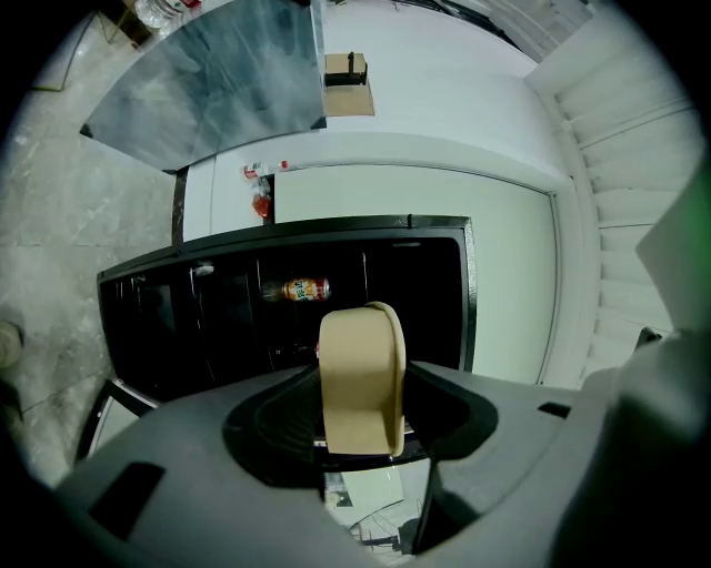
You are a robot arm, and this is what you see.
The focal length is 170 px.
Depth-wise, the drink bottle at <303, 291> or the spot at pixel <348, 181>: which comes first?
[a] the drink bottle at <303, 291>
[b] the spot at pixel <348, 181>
a
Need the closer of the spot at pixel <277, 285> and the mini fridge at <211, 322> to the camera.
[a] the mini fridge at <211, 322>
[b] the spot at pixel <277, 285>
b
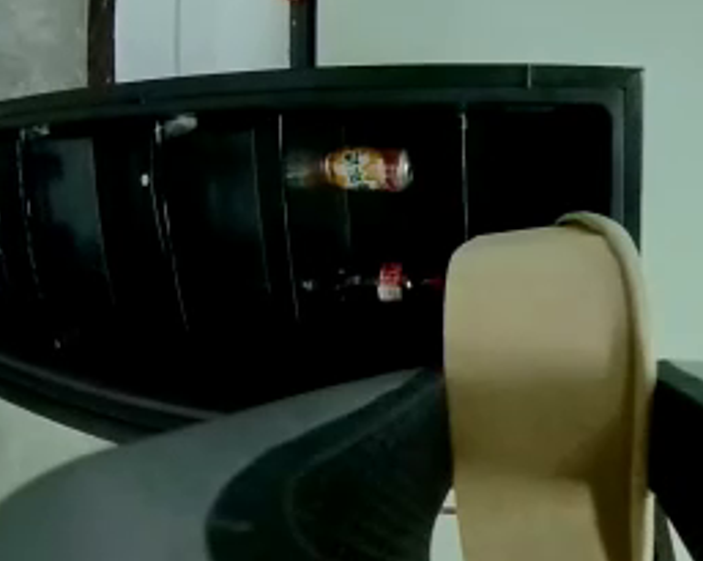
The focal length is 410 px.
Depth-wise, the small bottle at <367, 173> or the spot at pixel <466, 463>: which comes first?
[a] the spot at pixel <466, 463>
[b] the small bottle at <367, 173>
a
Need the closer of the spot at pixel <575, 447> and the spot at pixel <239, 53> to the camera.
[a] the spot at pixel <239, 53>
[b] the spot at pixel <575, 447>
b
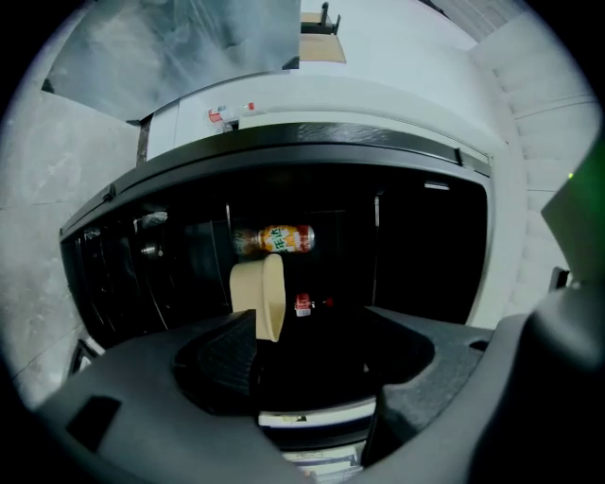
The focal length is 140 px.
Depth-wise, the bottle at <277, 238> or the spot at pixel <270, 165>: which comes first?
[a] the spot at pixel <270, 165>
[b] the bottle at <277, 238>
a
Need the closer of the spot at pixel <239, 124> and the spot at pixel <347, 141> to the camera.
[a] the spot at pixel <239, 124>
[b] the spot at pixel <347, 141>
b
